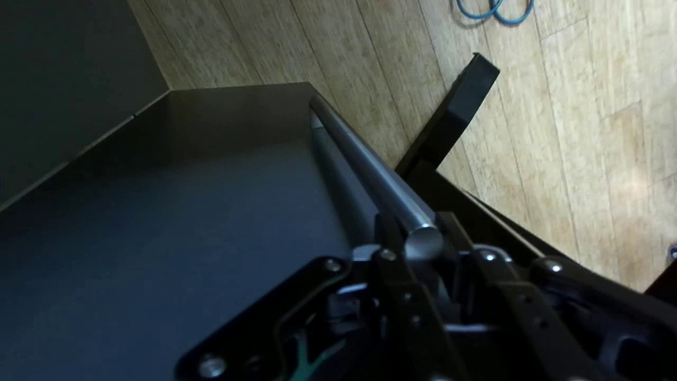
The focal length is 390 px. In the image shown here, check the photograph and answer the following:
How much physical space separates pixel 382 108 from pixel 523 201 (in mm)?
548

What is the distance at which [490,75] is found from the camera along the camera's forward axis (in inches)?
34.85

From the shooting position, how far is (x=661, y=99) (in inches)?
44.89

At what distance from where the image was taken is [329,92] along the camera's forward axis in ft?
3.09

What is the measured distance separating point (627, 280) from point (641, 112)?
62.4 cm

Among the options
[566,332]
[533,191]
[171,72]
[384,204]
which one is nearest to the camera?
[566,332]

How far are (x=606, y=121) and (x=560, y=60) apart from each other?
26.0 centimetres

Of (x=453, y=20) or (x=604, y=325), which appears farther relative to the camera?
(x=453, y=20)

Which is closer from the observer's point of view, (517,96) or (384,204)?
(384,204)

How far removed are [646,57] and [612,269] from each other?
709mm

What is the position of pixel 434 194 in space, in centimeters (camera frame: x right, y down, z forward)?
(19.0, 0.6, 79.0)

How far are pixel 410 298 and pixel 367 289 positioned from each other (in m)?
0.03

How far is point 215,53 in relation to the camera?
865 mm

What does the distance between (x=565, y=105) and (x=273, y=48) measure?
80.9cm

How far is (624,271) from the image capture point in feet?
4.52

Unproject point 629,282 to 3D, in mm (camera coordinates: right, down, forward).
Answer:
(1043, 328, 1404)

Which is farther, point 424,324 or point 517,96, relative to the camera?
point 517,96

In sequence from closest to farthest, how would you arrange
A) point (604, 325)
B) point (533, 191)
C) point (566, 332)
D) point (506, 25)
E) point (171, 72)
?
1. point (566, 332)
2. point (604, 325)
3. point (171, 72)
4. point (506, 25)
5. point (533, 191)

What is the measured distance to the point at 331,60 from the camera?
916mm

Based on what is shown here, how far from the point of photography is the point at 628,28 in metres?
1.04

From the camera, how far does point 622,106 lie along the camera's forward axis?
1123mm

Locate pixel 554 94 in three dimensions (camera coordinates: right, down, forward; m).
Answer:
(0.586, -0.268, 1.065)

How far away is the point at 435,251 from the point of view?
15.7 centimetres
